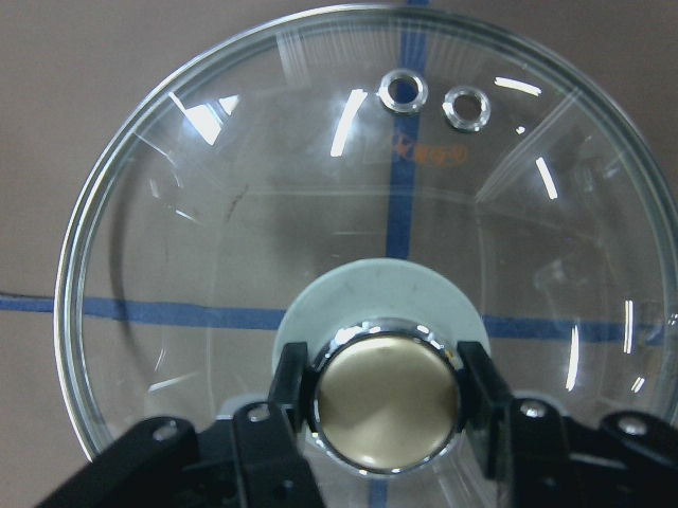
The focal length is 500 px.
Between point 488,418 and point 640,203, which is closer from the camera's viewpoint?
point 488,418

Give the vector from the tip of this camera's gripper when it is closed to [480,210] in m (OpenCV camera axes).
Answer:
(0.043, -0.056, 0.044)

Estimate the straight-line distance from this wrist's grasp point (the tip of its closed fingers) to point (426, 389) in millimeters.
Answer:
33

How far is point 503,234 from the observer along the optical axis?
20.5 cm

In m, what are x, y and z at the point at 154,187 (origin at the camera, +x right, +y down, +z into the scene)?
(-0.077, -0.026, 0.198)

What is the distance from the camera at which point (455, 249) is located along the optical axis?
0.212 m

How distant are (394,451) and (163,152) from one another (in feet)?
0.462

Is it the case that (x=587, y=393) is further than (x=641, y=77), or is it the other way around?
(x=587, y=393)

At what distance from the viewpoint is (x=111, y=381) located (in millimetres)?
214

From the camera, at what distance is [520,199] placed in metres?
0.199

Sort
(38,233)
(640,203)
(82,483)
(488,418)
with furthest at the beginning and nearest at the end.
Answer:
(38,233)
(640,203)
(488,418)
(82,483)

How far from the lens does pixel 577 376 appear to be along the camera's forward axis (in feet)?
0.721

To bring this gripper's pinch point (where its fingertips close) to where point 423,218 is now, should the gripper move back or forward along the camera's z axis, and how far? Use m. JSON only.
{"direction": "forward", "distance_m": 0.048}

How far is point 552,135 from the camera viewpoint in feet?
0.623

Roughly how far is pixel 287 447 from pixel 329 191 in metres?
0.123

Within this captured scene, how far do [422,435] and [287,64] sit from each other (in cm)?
13.8

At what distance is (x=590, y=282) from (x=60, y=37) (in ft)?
0.775

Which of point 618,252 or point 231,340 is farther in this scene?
point 231,340

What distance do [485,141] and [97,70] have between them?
0.156 meters

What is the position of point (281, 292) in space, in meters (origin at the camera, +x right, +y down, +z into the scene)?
(-0.029, 0.018, 0.218)

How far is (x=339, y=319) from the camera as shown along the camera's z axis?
14.8 cm

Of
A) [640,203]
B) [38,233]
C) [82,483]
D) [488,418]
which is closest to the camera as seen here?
[82,483]

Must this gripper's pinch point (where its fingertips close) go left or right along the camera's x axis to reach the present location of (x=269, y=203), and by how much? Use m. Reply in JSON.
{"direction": "left", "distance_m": 0.043}

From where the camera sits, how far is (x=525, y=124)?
0.621ft

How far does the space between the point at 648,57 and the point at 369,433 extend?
7.19 inches

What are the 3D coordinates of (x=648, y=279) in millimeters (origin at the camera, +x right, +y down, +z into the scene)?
(123, 11, 202)

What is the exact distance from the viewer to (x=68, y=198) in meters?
0.210
